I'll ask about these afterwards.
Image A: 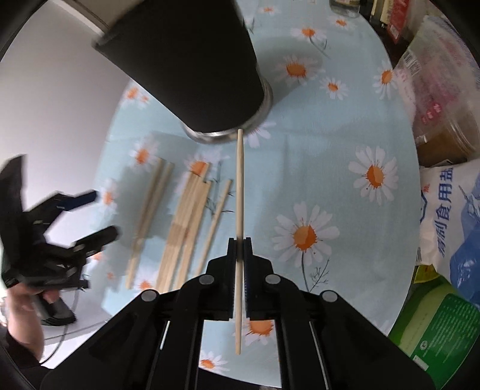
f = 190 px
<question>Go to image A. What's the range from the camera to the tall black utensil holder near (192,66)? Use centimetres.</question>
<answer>9.5</answer>
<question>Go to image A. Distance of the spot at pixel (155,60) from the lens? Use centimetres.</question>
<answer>8.2</answer>
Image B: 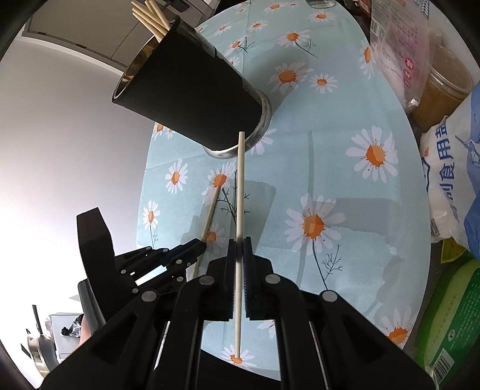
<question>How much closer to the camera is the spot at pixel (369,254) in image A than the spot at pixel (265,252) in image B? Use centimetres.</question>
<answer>5.4</answer>
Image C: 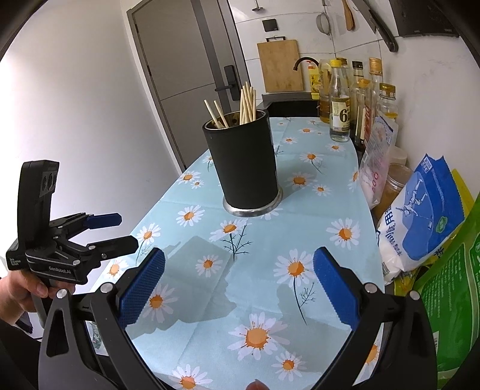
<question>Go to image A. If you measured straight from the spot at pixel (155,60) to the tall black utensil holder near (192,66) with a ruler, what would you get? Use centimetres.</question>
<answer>2.6</answer>
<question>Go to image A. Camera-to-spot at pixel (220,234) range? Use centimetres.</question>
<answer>18.5</answer>
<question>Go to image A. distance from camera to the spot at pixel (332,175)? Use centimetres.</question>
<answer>16.2</answer>
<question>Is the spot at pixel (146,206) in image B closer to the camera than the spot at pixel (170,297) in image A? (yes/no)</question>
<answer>No</answer>
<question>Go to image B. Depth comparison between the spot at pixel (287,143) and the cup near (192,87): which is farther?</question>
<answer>spot at pixel (287,143)</answer>
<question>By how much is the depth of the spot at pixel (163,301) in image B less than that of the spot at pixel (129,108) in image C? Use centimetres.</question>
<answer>116.7</answer>
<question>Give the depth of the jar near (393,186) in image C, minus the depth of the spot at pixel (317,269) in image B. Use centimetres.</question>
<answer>3.4</answer>
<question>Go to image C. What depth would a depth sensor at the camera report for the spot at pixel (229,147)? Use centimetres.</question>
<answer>25.5</answer>
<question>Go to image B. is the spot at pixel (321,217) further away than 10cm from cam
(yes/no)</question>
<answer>Yes</answer>
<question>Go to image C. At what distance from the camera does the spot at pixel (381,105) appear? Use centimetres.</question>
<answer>23.2</answer>
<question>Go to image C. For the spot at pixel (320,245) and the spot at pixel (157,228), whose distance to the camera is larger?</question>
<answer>spot at pixel (157,228)</answer>
